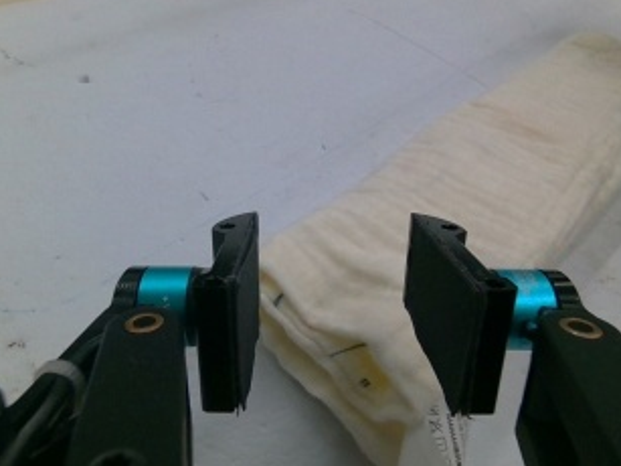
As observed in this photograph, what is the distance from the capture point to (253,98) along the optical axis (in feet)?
0.756

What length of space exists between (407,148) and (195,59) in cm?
13.7

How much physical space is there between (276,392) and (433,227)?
0.076m

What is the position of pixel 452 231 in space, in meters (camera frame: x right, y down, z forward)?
(0.030, 0.000, 0.094)

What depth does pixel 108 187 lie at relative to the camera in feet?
0.583

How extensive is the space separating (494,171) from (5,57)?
247 millimetres

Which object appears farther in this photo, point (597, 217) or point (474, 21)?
point (474, 21)

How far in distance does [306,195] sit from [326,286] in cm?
6.5

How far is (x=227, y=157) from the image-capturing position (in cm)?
20.0

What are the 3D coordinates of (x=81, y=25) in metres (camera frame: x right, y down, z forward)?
(-0.135, -0.123, 0.251)

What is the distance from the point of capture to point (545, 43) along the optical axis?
0.328 metres

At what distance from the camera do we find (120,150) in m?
0.191

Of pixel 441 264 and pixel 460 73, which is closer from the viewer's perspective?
pixel 441 264

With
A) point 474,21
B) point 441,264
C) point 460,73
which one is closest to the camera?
point 441,264

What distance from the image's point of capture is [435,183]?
17.0 centimetres

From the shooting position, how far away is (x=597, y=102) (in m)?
0.229

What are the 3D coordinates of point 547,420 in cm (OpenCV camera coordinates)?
(3.7, 2.9, 6.9)

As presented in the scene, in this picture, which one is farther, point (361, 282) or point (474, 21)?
point (474, 21)

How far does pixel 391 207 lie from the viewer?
0.523 feet

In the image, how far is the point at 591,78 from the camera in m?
0.250

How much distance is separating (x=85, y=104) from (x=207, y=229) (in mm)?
99

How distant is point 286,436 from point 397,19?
292 mm

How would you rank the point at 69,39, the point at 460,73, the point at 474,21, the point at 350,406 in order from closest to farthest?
the point at 350,406 < the point at 69,39 < the point at 460,73 < the point at 474,21
